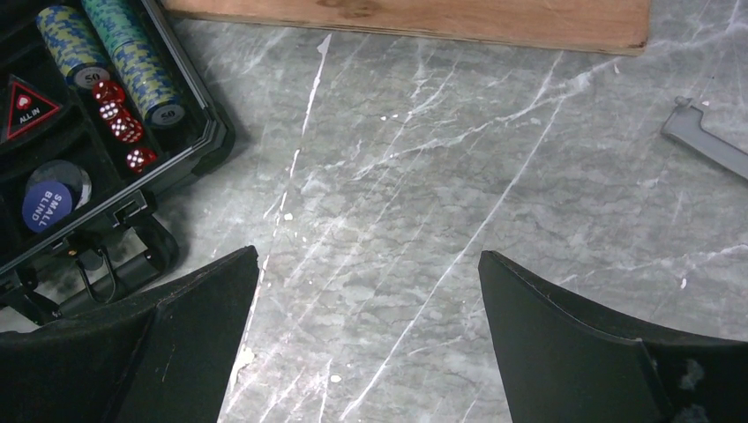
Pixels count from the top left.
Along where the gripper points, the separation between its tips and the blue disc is 14 cm.
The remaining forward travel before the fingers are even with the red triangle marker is 22 cm.
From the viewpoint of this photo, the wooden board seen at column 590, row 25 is 33 cm away.
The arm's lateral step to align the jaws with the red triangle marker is 33 cm to the left.
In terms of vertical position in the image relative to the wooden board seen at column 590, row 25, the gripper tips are further down.
